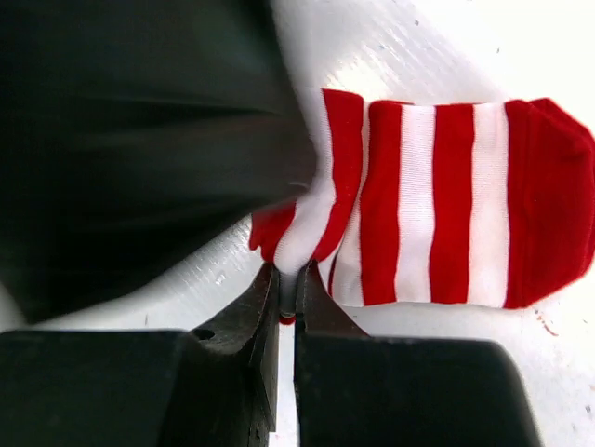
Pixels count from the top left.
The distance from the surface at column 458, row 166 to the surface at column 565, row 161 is 3.6 cm.
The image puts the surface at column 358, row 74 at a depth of 15.6 cm.
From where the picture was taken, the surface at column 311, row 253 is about 13.7 cm away.
